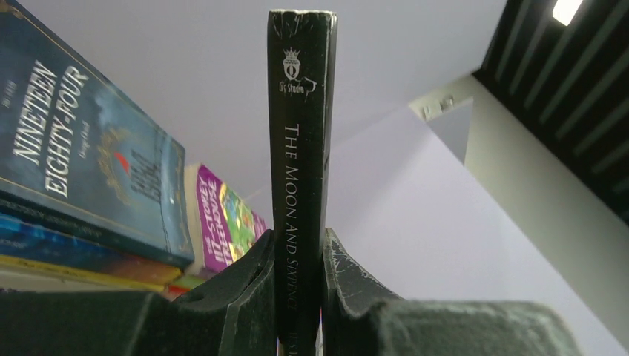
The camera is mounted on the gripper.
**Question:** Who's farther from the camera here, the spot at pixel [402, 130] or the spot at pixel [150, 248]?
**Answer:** the spot at pixel [402, 130]

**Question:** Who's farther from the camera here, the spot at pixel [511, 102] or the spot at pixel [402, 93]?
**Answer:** the spot at pixel [511, 102]

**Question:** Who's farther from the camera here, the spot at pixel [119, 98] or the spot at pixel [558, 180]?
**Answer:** the spot at pixel [558, 180]

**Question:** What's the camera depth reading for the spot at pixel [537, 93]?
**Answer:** about 217.9 cm

